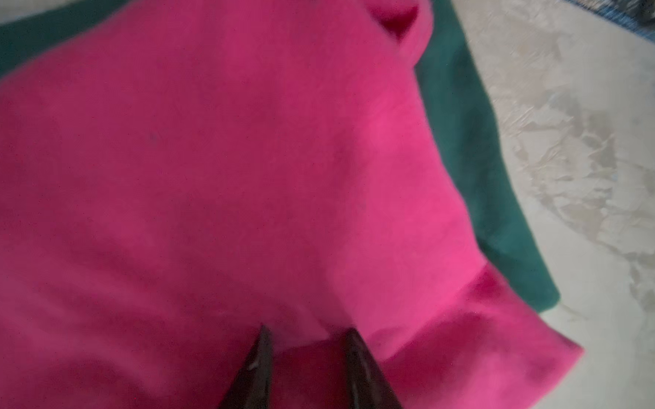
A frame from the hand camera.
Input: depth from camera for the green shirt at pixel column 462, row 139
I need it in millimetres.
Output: 121 mm
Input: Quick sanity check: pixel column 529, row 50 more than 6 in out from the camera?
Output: yes
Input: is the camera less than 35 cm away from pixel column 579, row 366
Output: yes
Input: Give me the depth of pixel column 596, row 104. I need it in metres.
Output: 0.229 m
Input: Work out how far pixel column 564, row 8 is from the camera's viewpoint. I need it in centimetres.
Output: 22.6 cm
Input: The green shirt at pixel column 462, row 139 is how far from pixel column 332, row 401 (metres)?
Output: 0.116 m
